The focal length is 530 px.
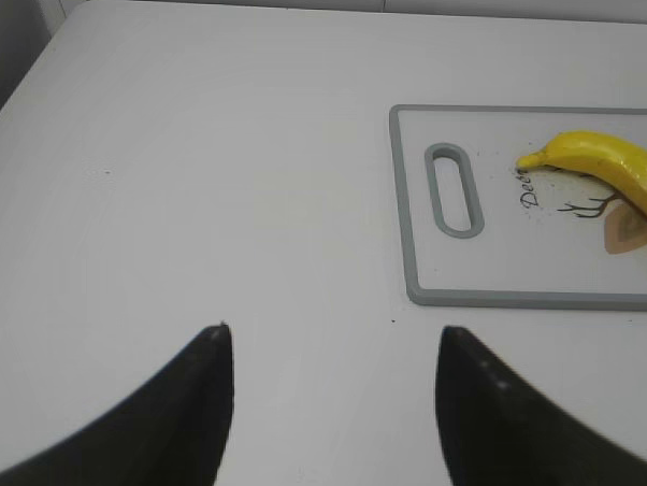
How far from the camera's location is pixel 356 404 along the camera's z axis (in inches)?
13.53

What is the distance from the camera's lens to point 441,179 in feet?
1.529

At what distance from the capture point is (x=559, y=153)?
17.86 inches

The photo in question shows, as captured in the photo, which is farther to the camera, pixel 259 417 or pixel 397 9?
pixel 397 9

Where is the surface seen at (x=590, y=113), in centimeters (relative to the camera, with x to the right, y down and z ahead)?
(26.3, -12.8, 51.9)

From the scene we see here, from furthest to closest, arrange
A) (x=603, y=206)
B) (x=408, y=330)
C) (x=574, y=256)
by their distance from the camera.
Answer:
(x=603, y=206) > (x=574, y=256) > (x=408, y=330)

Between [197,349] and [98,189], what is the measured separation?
39.7cm

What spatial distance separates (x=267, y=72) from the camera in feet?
1.853

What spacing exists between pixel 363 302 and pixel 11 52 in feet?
1.738

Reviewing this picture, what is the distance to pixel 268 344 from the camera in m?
0.368

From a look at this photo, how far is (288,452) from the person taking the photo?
32.5 cm

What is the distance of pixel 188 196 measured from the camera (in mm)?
453

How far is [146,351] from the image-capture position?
365 mm

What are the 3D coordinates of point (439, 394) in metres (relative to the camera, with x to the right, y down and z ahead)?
(0.025, 0.033, 0.118)

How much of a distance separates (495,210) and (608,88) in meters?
0.231

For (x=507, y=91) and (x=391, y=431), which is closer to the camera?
(x=391, y=431)

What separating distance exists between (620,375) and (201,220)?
1.074ft

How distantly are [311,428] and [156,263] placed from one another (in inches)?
6.83

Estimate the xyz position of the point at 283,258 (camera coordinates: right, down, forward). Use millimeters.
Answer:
(-32, 12, 413)

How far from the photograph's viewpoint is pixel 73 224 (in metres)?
0.432

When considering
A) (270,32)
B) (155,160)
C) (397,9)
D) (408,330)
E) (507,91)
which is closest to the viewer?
(408,330)

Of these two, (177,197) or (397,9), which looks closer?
(177,197)

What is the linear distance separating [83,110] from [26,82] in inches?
3.32
